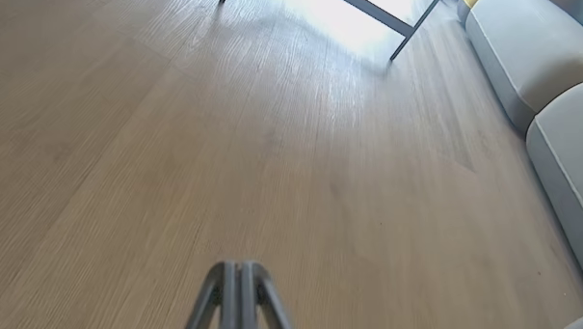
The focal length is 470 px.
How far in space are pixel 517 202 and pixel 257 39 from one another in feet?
2.924

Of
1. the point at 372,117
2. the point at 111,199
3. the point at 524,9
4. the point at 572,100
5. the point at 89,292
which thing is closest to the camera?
the point at 89,292

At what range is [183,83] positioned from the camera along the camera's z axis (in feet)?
3.274

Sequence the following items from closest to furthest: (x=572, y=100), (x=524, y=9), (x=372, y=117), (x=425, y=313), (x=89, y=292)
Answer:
(x=89, y=292) → (x=425, y=313) → (x=372, y=117) → (x=572, y=100) → (x=524, y=9)

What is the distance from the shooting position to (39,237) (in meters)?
0.573

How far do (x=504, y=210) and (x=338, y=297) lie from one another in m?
0.767

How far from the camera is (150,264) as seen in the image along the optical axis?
0.629 meters

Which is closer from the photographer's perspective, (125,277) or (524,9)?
(125,277)

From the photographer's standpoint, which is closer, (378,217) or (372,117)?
(378,217)

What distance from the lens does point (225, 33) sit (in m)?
1.259

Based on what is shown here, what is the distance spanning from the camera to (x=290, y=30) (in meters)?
1.489

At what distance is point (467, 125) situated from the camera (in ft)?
5.478

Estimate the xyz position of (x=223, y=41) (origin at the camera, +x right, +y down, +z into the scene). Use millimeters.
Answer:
(-177, -309, 1221)

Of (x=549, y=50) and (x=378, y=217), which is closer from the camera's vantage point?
(x=378, y=217)

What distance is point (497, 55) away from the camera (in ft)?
7.051

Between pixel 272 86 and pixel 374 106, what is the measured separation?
1.176ft

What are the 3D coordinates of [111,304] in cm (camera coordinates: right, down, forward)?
(-22.5, 17.3, 55.6)

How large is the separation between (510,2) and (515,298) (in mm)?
1730

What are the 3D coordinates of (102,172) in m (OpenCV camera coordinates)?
(-0.292, 0.011, 0.706)

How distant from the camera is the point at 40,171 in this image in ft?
2.133

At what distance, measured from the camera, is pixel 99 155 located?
0.730 m

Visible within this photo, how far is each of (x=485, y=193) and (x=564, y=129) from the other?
16.93 inches

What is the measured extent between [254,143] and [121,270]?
438 mm
